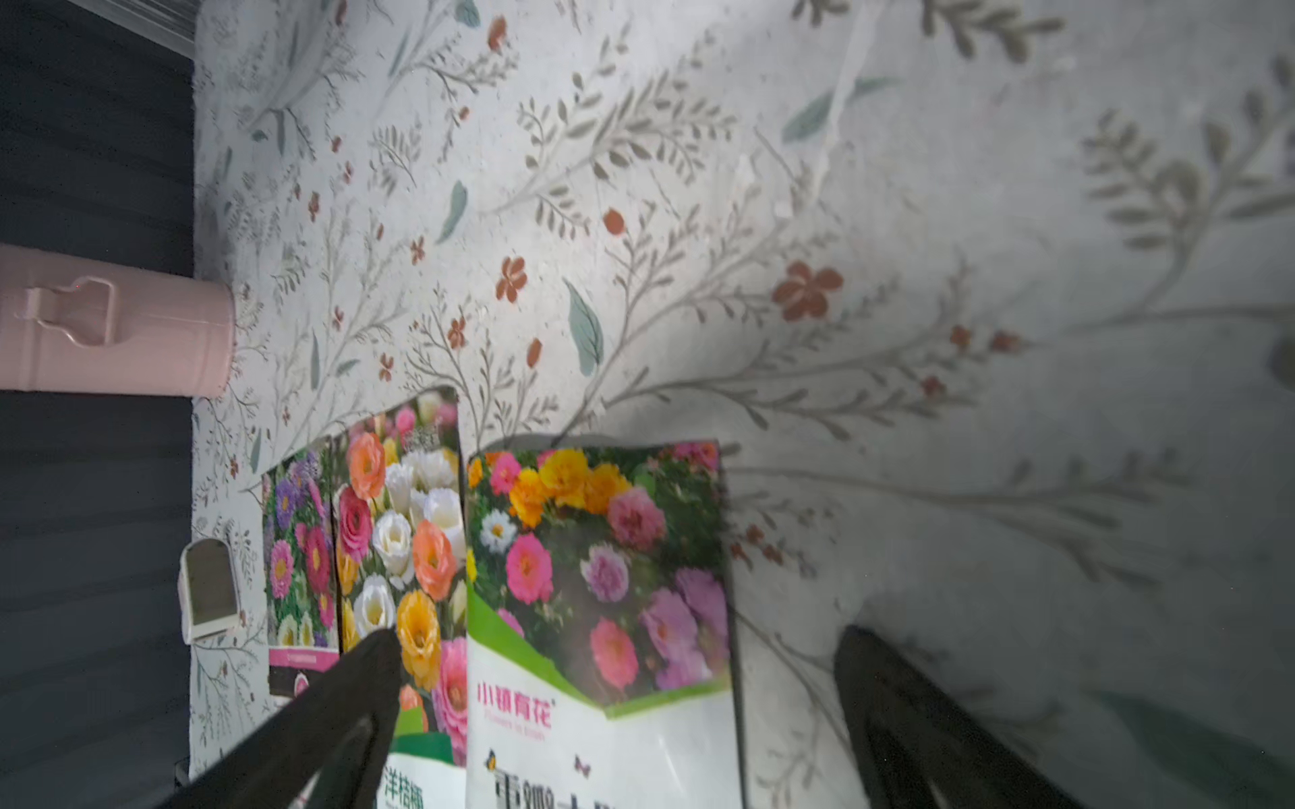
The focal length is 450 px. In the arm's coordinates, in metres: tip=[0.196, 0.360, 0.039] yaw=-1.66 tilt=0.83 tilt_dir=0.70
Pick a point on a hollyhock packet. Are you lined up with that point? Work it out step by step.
Hollyhock packet: at (600, 672)
Where the gripper would land, going straight down: (692, 617)
Offset right in the picture ≈ -0.029 m
Offset up in the picture ≈ -0.021 m
Picture right, in the arm's axes = (cos(yaw), sin(yaw)) = (cos(-1.66), sin(-1.66)) = (-0.089, -0.996)
Picture up, in the arm's axes = (-sin(yaw), cos(yaw)) = (0.996, -0.089)
Move = offset right * picture right + offset up * picture up = -0.029 * (-0.089, -0.996) + (-0.021) * (0.996, -0.089) = (-0.018, 0.031) m
New position = tip + move = (0.196, 0.360) + (-0.018, 0.031) = (0.178, 0.391) m
Distance to move = sqrt((-0.018)^2 + 0.031^2) = 0.036 m
Lined up (within 0.02 m)? 0.036 >= 0.02, so no
